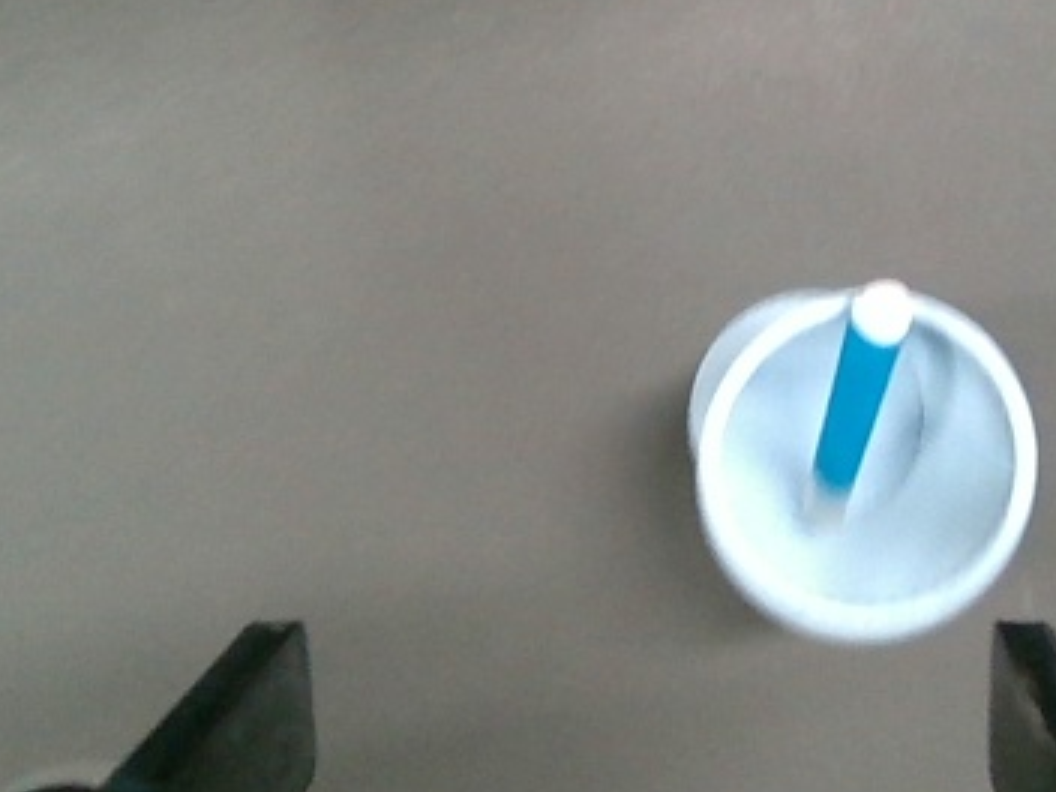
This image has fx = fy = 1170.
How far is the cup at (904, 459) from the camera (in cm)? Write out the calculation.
True size: about 9.7 cm
Edges: (697, 486), (1036, 442)
Size in the image = sqrt((1036 - 697)^2 + (486 - 442)^2) = 342 px
Depth = focal length * true size / size in the image = 1170 * 9.7 / 342 = 33.2 cm
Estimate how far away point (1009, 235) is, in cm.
41.1
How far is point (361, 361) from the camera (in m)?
0.388
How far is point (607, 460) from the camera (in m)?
0.395
